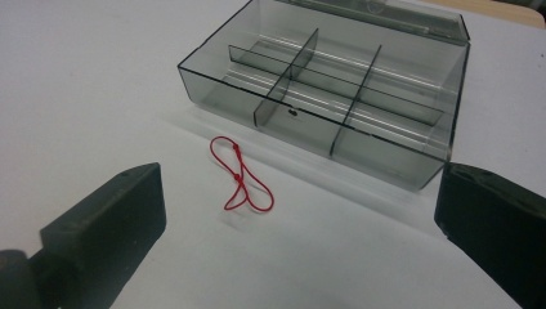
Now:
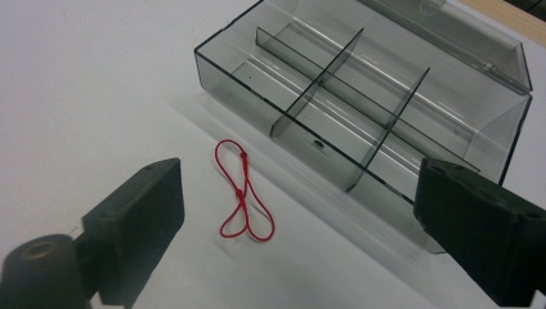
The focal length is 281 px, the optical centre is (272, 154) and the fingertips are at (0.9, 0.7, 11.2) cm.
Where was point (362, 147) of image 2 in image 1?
[340, 120]
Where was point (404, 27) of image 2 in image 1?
[350, 18]
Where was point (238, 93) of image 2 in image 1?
[224, 101]
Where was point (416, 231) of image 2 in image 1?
[403, 177]
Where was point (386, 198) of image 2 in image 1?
[369, 156]
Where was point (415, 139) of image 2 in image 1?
[384, 103]
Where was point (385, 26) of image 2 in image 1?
[337, 22]
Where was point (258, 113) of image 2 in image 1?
[242, 112]
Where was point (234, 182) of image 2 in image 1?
[231, 169]
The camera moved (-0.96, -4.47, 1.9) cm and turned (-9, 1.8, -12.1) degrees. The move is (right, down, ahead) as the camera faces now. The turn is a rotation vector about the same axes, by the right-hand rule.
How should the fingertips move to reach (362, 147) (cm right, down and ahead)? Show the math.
In image 1: (340, 120)
Lens distortion: small
Without the rotation = (340, 120) rotated by (9, -1.8, 12.1) degrees = (343, 89)
Parallax in y = 89 - 147 = -58 px
Pixels from centre = 89 - 154 = -65 px
Depth = (focal length * move down - pixels from centre * move ahead) / parallax = (281 * (-4.47) - (-65) * 1.9) / (-58) = (-1256.07 - (-123.5)) / (-58) = -1132.57 / (-58) = 19.5 cm
Right of the camera = (x - centre x) * depth / focal length = (362 - 272) * 19.5 / 281 = 6.2 cm
Down from the camera = (y - centre y) * depth / focal length = (147 - 154) * 19.5 / 281 = -0.5 cm
From the fingertips = (right, down, depth) - fingertips = (6.2, -0.5, 19.5) - (0.9, 0.7, 11.2) = (5.3, -1.2, 8.3) cm
Between the fingers? no
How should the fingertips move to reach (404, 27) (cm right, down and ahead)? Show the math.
In image 1: (350, 18)
Lens distortion: small
Without the rotation = (350, 18) rotated by (9, -1.8, 12.1) degrees = (381, -18)
Parallax in y = -18 - 27 = -45 px
Pixels from centre = -18 - 154 = -172 px
Depth = (focal length * move down - pixels from centre * move ahead) / parallax = (281 * (-4.47) - (-172) * 1.9) / (-45) = (-1256.07 - (-326.8)) / (-45) = -929.27 / (-45) = 20.7 cm
Right of the camera ~ 9.9 cm
Down from the camera ~ -9.4 cm
From the fingertips = (right, down, depth) - fingertips = (9.9, -9.4, 20.7) - (0.9, 0.7, 11.2) = (9.0, -10.1, 9.5) cm
Between the fingers? no
